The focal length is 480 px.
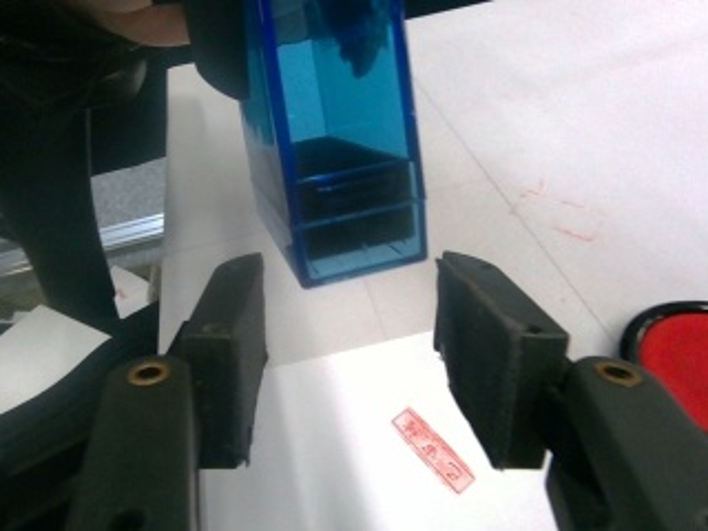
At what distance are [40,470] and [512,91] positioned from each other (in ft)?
1.209

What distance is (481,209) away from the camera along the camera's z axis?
0.275 m

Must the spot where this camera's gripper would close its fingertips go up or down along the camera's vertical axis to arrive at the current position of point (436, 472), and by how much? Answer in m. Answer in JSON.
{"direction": "down", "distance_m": 0.070}

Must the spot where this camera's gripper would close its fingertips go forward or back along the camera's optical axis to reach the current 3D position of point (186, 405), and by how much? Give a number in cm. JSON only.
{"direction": "back", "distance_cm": 5.1}

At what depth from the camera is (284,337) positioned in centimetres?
22.6

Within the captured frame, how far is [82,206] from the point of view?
381 mm

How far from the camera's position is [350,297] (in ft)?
0.786

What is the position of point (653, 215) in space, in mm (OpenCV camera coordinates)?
(154, -26, 263)

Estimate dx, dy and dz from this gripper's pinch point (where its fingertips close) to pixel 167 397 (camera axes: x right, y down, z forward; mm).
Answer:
(-24, 12, -50)

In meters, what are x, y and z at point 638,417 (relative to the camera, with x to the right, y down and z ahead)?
(0.035, 0.019, 0.063)

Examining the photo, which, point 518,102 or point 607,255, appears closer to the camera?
point 607,255

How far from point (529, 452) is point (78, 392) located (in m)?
0.237

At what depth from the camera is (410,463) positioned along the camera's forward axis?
184 millimetres

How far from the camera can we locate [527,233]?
26.0 cm

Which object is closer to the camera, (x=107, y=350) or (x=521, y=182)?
(x=107, y=350)

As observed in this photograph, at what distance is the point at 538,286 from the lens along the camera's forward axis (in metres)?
0.236

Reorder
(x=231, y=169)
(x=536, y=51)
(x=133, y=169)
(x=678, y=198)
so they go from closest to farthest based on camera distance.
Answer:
(x=678, y=198)
(x=231, y=169)
(x=536, y=51)
(x=133, y=169)

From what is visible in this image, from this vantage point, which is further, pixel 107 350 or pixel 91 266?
pixel 91 266

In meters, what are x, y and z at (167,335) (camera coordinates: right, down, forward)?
(-0.093, 0.035, 0.232)

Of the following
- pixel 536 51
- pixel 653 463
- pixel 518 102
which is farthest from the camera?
pixel 536 51

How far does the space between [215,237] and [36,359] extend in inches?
4.79

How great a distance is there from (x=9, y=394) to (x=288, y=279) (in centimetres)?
15.7

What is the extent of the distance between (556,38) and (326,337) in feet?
1.089

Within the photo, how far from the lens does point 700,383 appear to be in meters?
0.186

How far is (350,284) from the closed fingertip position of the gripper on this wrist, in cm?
13.3

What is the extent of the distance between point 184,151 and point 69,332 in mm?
148

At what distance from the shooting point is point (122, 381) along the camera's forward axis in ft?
0.215
